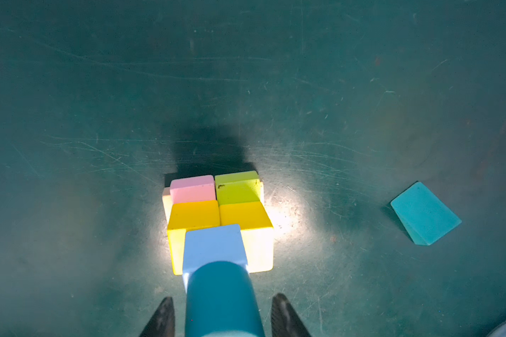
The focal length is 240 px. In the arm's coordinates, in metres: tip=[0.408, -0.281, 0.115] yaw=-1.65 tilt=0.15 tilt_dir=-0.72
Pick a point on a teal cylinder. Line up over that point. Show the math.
Teal cylinder: at (223, 303)
Where the gripper would land: (219, 311)
Error right in the picture ≈ 0.001 m
Error up in the picture ≈ 0.007 m
Picture right, in the arm's axes = (cos(yaw), sin(yaw)) = (cos(-1.65), sin(-1.65)) = (-0.079, -0.997)
Picture up, in the arm's axes = (-sin(yaw), cos(yaw)) = (0.997, -0.079)
Move = error right × picture right + error up × picture up = 0.001 × (-0.079, -0.997) + 0.007 × (0.997, -0.079) = (0.007, -0.002) m
Goal = tip + move = (0.408, -0.281) + (0.007, -0.002) = (0.415, -0.283) m
Length of the move = √(0.007² + (-0.002)²) = 0.007 m
Lined up before the move (within 0.02 m)? 0.007 < 0.02, so yes
